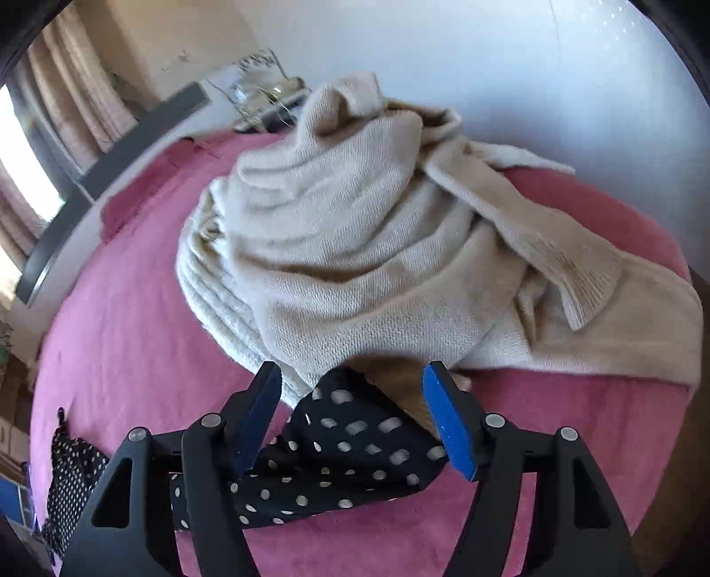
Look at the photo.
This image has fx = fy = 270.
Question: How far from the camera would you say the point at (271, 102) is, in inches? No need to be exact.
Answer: 53 in.

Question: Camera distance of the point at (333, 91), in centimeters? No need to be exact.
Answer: 17 cm.

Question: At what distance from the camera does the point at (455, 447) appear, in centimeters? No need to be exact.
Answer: 7 cm.

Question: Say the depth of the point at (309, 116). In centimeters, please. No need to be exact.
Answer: 18 cm.

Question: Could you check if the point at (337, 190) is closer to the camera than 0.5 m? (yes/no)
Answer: Yes.

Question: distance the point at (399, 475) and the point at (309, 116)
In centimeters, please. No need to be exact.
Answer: 24 cm.

